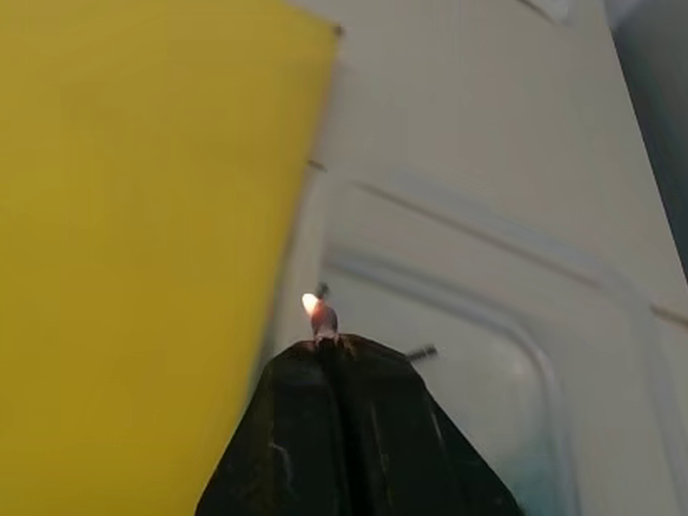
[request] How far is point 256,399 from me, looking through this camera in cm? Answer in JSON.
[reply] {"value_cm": 7.6}
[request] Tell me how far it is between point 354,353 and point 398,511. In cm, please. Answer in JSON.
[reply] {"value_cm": 2.7}
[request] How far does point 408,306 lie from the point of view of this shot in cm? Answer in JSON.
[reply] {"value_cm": 28.1}
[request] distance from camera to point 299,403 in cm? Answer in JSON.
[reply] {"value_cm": 7.3}
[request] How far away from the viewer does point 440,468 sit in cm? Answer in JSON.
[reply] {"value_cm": 6.7}
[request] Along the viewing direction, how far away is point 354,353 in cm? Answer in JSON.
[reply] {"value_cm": 8.5}
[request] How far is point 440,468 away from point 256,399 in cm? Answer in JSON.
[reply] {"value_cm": 2.3}
